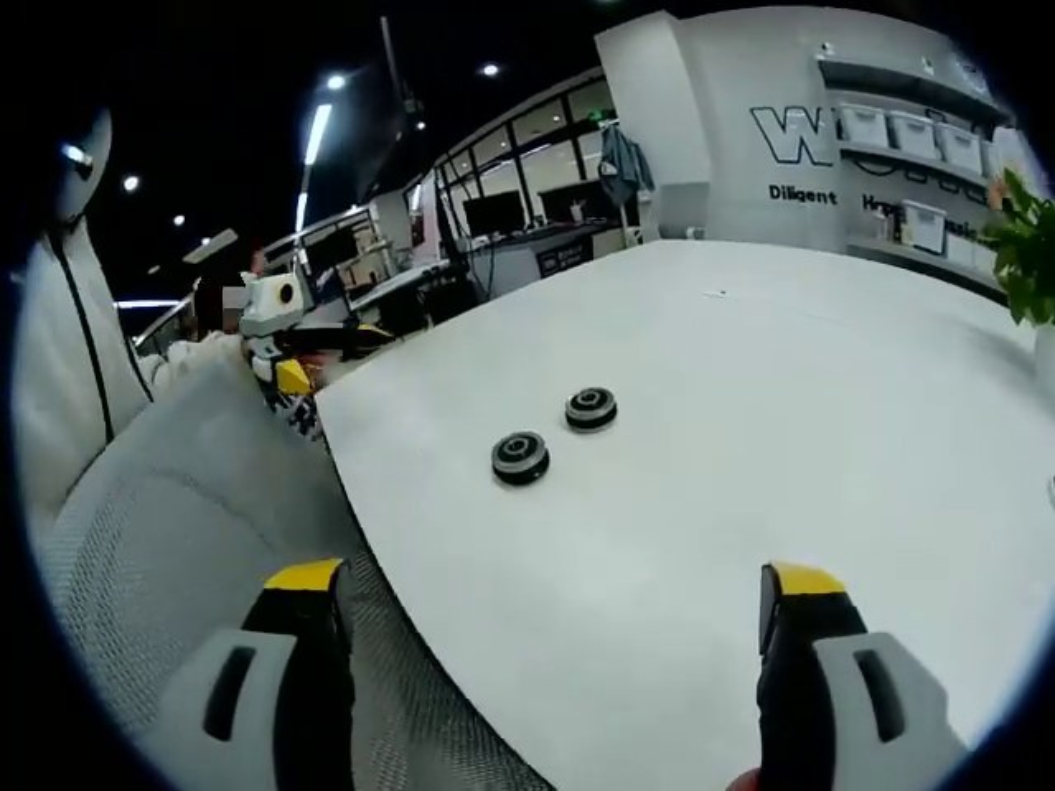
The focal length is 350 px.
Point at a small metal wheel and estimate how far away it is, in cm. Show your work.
Position in the image: (518, 454)
Opposite edges: (494, 467), (545, 450)
Apparent size = √((545 - 494)² + (467 - 450)²) = 54 px
Actual size ≈ 3.9 cm
Distance from the camera = focal length × actual size / apparent size = 350 × 3.9 / 54 = 25.3 cm
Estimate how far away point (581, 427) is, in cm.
27.9
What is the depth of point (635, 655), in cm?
12.8
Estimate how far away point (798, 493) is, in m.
0.172
